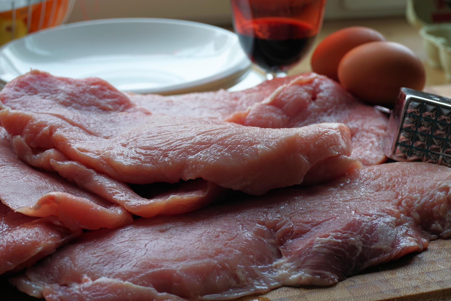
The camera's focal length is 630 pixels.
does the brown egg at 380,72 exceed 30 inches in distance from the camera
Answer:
Nope
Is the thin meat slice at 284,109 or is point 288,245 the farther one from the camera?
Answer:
The thin meat slice at 284,109
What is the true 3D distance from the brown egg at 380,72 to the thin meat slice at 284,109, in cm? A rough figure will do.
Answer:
About 7 centimeters
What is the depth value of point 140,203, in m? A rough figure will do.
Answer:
About 0.30 meters
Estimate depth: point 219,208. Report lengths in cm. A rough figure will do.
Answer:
About 31 centimeters
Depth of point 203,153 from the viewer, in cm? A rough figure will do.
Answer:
About 31 centimeters
